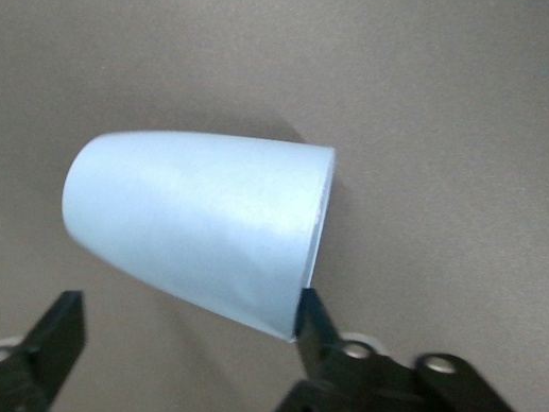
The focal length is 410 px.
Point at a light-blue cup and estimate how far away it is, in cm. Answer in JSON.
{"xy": [211, 218], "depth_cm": 13.7}
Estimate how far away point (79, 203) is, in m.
0.165
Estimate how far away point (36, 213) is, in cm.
23.9
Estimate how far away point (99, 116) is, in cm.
22.6
